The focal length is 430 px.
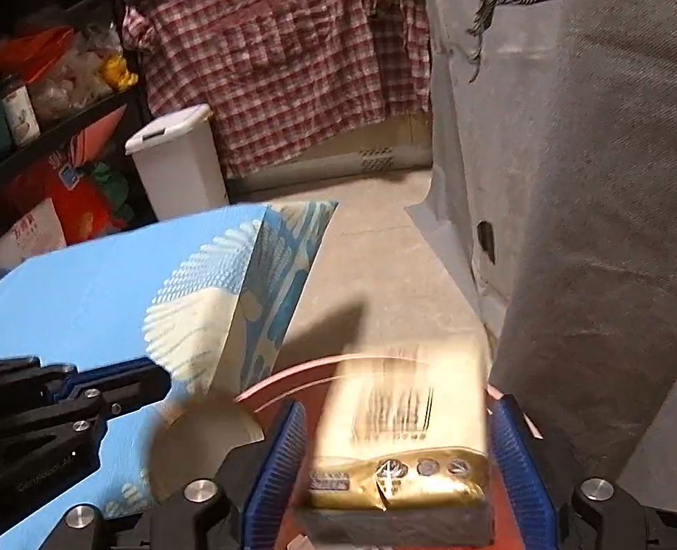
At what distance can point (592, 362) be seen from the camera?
0.225 meters

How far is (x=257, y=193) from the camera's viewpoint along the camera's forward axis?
1.342 meters

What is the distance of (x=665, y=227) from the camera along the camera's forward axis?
0.525 ft

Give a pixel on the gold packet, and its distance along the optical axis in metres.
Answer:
(408, 426), 0.108 metres

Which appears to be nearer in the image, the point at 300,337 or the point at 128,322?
the point at 128,322

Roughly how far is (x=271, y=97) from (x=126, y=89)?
0.429 m

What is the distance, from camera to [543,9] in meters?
0.255

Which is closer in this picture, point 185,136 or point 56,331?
point 56,331

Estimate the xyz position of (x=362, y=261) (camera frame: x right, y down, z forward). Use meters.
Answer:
(0.053, -0.029, 0.955)

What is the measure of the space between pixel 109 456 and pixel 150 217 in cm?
104.6

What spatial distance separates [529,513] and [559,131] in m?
0.191

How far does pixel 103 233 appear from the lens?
0.978 m

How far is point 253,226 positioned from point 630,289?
0.385 meters

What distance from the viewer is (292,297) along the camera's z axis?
1.678 feet

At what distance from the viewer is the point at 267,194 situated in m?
1.335

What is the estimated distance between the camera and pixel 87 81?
96.5 centimetres

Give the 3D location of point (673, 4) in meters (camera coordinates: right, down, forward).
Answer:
(0.133, -0.119, 0.112)

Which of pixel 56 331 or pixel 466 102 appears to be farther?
pixel 466 102
